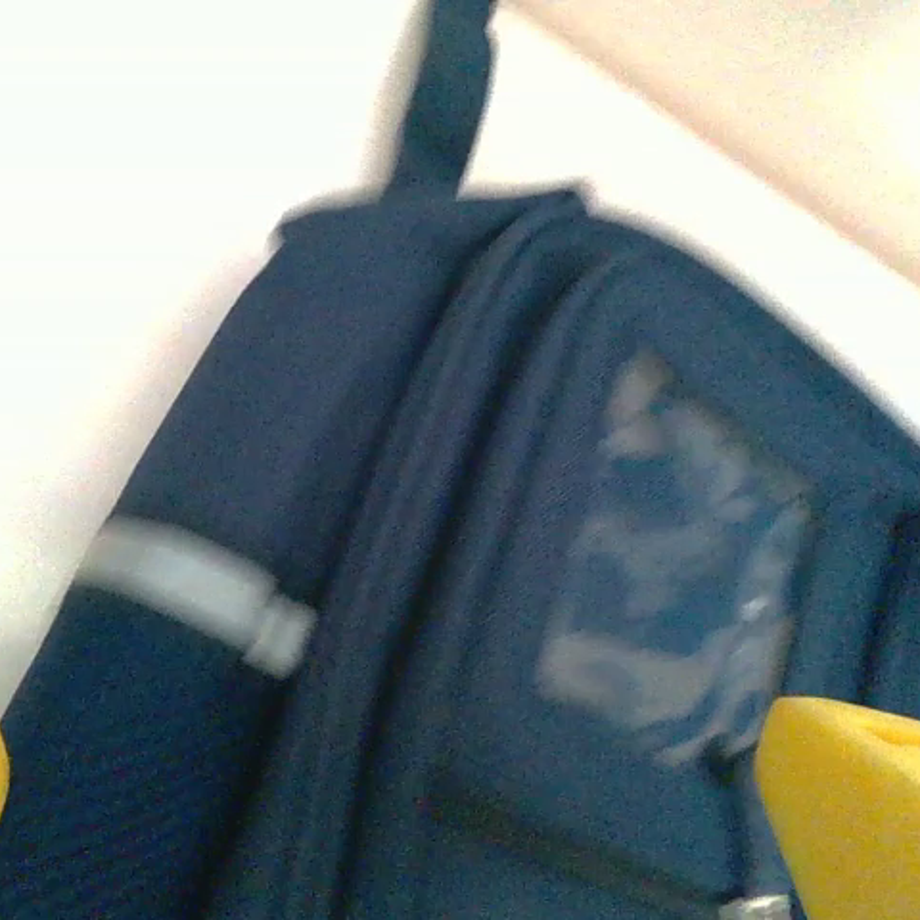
Distance from the claw tips to the dark flat strap is estimated at 229 mm.
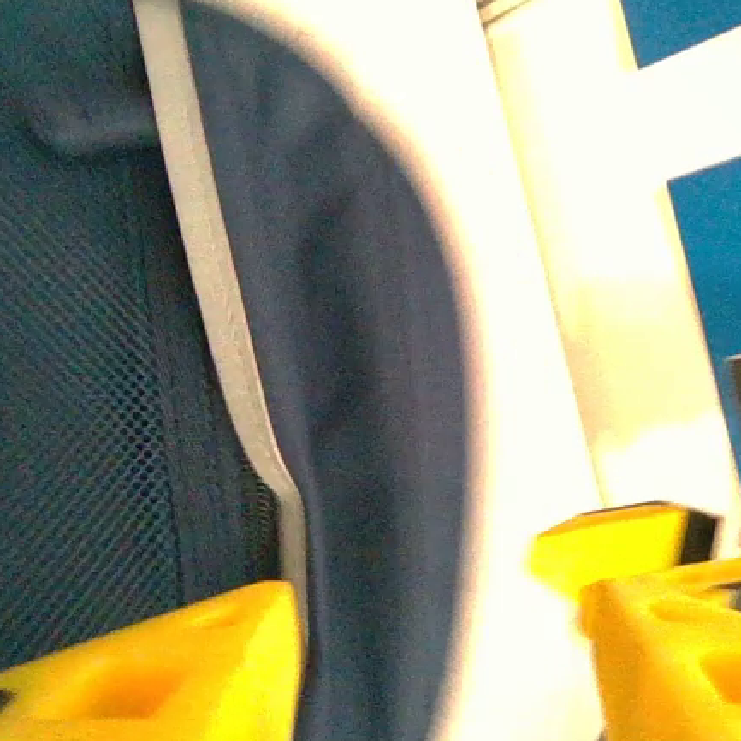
Distance from the claw tips to the backpack @ column 59, row 298 is estimated at 241 mm.
